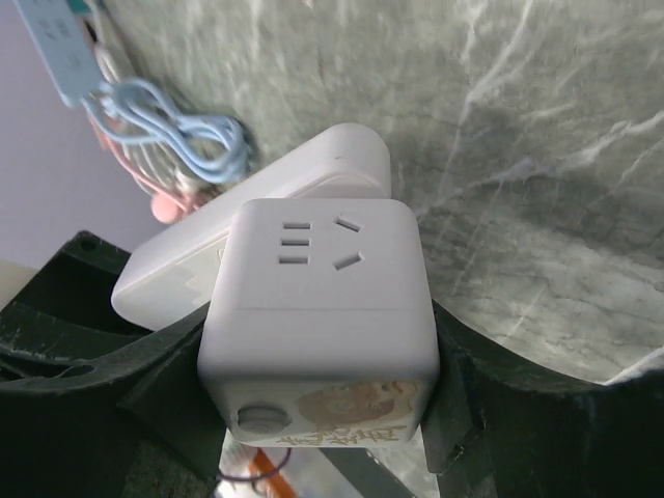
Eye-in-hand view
**what is distance between the cube socket at <311, 270> and the surface at <44, 349>**
Looks like 5.5 inches.

**what is distance between the surface at <398, 246> and the surface at <129, 296>**
Looks like 4.8 inches.

**what is distance between the surface at <592, 20> and the surface at <646, 232>**
Looks like 2.7 inches.

**what is distance between the surface at <57, 347> and the surface at <485, 362>**
Looks like 7.0 inches.

**What's the depth of the cube socket at <311, 270> in this frame?**
The cube socket at <311, 270> sits about 4.2 inches away.

**How much more remote from the camera is the surface at <44, 349> than the surface at <592, 20>?**
That's about 2.1 inches.

